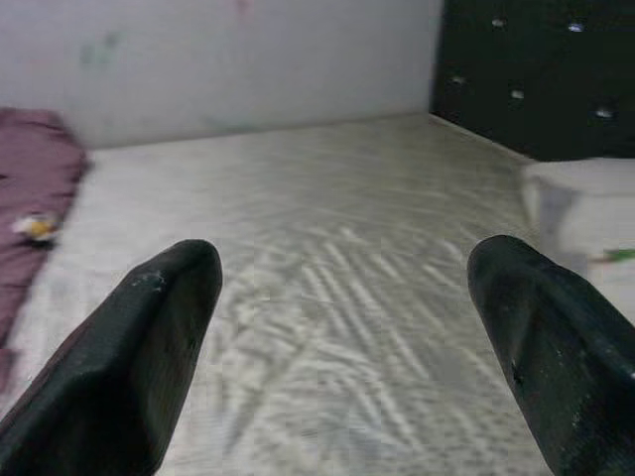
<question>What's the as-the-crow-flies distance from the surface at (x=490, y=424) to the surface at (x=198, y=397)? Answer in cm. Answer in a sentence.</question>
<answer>Between the surface at (x=490, y=424) and the surface at (x=198, y=397), the distance is 34.9 cm.</answer>
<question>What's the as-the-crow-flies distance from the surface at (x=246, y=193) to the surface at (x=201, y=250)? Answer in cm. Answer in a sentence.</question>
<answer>Between the surface at (x=246, y=193) and the surface at (x=201, y=250), the distance is 90.0 cm.</answer>
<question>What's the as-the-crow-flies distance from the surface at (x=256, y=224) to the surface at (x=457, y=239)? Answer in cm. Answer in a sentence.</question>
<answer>Between the surface at (x=256, y=224) and the surface at (x=457, y=239), the distance is 41.3 cm.</answer>
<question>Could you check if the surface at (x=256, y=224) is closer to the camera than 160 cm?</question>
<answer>yes</answer>
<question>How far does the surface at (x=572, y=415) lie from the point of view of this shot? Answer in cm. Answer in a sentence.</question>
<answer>From the lens, the surface at (x=572, y=415) is about 6.5 cm away.</answer>
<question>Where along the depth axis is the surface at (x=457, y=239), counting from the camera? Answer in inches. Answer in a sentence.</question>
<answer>The surface at (x=457, y=239) sits 32.0 in from the camera.</answer>
